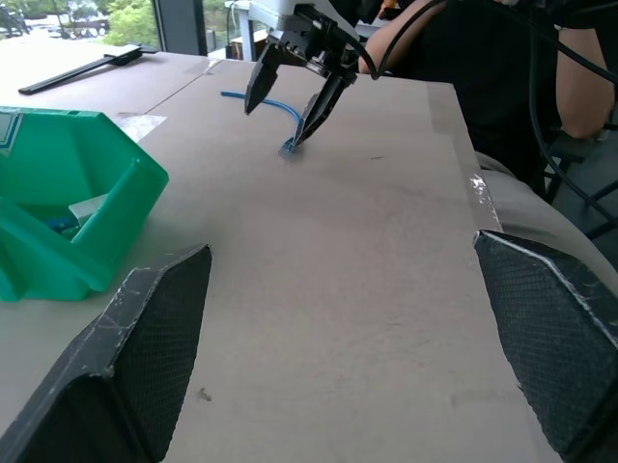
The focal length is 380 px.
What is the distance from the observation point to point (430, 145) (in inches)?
16.49

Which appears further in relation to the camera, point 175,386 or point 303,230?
point 303,230

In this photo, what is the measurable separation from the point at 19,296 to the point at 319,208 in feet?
0.69

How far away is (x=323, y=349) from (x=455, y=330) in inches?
3.09

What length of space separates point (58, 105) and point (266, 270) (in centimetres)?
39.9

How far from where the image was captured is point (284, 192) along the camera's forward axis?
1.093 feet

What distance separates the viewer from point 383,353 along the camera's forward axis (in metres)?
0.21

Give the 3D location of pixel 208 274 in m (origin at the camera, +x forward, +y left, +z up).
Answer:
(0.100, 0.026, -0.011)

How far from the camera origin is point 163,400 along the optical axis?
70 millimetres

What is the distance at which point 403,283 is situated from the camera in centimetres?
25.0

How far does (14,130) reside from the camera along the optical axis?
26.7 cm

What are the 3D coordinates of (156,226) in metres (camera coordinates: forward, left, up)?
(0.290, 0.116, 0.005)

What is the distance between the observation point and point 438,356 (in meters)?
0.21

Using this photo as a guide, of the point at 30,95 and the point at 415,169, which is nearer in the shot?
the point at 415,169

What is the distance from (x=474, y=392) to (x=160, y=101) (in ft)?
1.58

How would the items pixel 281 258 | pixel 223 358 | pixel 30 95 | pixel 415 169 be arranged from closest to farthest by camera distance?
pixel 223 358 < pixel 281 258 < pixel 415 169 < pixel 30 95

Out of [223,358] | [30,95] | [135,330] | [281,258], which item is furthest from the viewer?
[30,95]

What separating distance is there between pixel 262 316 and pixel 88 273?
0.10m

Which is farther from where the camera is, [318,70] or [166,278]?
[318,70]

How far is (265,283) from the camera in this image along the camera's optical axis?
24.7cm

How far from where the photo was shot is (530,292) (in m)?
0.08

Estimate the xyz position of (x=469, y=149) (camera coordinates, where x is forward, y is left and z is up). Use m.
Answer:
(0.415, -0.176, 0.092)

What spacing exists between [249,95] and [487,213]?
0.761ft
